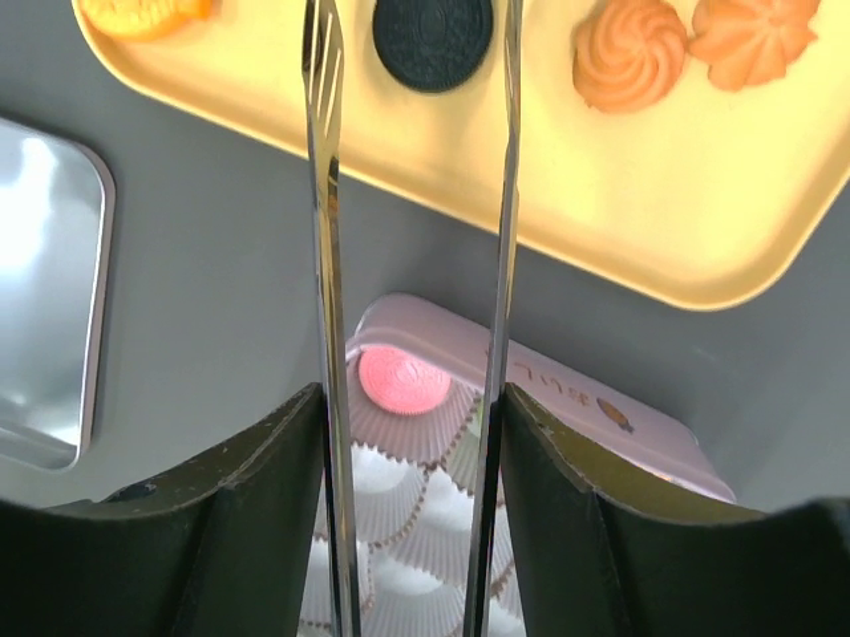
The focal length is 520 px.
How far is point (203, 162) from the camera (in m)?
0.23
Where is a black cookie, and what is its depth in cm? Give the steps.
Pixel: (432, 40)
Edges: (375, 47), (488, 47)
Span in the image = 488 - 375 = 113 px
True span ≈ 4.3 cm
Depth = focal length * true span / span in the image = 520 * 4.3 / 113 = 19.8 cm
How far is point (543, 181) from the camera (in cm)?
22.1
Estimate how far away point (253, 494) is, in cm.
8.0
